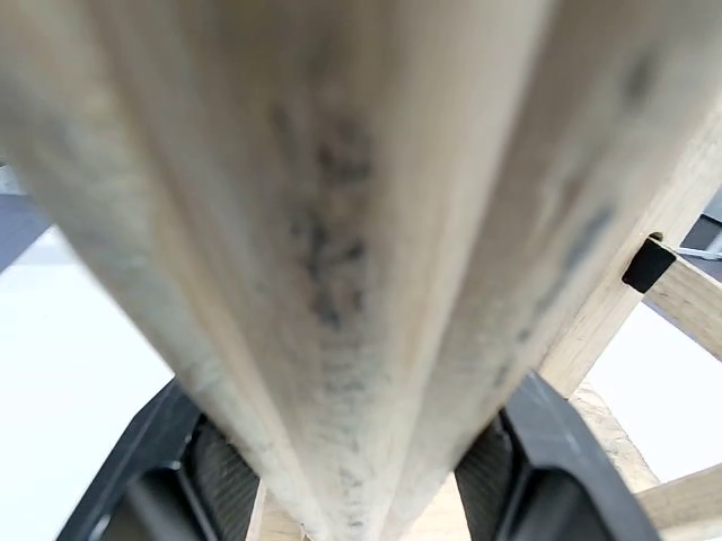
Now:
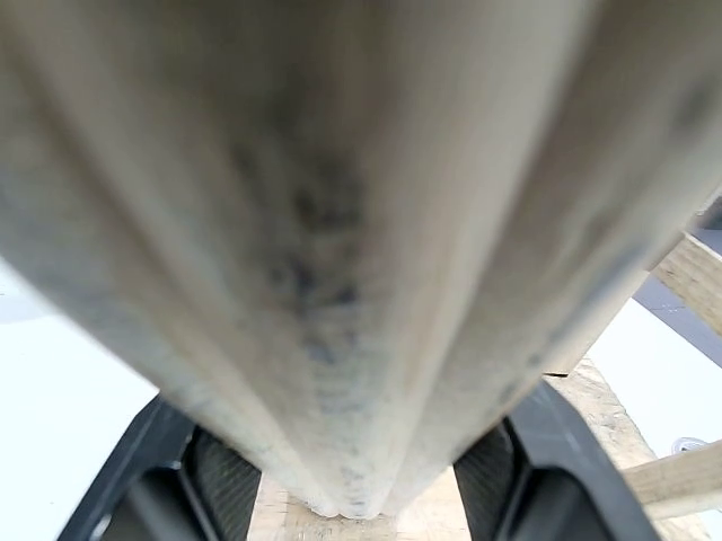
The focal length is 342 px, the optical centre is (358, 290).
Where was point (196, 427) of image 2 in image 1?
on the gripper
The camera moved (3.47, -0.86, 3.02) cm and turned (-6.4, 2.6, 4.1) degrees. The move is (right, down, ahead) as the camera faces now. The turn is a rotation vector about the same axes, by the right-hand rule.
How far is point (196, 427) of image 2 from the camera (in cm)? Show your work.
In image 1: it moves with the camera, so can't triangulate
Depth by eye ≈ 6.0 cm
